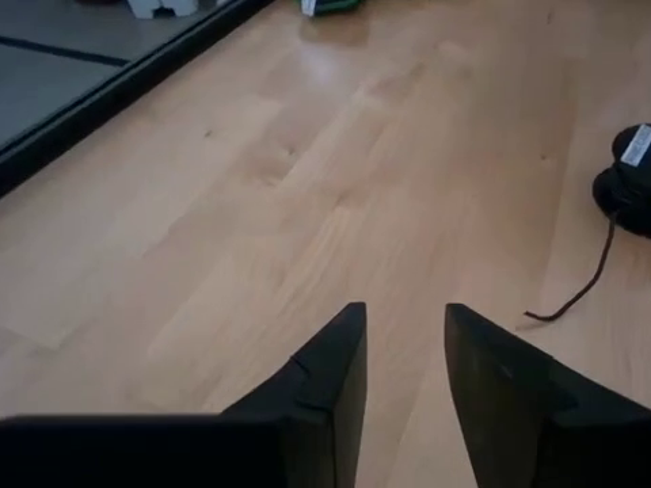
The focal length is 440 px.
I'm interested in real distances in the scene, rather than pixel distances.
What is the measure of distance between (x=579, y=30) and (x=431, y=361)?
0.39m

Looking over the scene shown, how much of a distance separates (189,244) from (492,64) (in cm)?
29.8

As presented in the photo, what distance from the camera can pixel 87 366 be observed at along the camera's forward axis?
0.22 metres

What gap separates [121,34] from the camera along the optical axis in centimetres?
248.4

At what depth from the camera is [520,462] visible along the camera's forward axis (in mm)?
63

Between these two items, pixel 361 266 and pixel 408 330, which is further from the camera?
pixel 361 266

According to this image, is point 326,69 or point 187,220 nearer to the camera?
point 187,220

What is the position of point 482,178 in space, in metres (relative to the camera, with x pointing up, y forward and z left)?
(0.043, 0.280, -0.103)

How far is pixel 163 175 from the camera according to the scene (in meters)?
0.31

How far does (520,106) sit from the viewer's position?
0.33 metres

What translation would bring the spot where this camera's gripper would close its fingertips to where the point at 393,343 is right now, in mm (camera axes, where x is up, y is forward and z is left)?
(-28, 101, -13)

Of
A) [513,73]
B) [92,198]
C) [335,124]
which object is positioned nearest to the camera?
[92,198]

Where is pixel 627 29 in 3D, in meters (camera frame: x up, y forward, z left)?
(0.210, 0.400, -0.294)

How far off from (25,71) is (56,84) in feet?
0.88

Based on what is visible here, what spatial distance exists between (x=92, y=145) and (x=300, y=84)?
0.553 ft

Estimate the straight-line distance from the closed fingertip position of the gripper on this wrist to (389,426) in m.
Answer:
0.10

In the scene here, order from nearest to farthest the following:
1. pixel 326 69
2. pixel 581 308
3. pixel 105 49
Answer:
pixel 581 308 < pixel 326 69 < pixel 105 49

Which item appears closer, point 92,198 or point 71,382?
point 71,382

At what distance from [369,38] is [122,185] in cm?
26.9

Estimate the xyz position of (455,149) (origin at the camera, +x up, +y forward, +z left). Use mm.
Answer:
(66, 302, -91)

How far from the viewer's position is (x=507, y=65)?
373 mm

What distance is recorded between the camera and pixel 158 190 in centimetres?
30.3

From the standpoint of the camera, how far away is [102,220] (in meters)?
0.29

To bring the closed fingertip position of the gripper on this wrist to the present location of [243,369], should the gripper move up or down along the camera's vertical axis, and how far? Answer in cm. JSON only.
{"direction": "down", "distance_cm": 3.9}

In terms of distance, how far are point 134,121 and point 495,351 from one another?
36.0 cm

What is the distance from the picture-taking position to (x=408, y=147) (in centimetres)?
30.8

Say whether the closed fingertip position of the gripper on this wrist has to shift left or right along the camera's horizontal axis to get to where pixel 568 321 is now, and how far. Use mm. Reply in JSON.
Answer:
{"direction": "right", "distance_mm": 99}
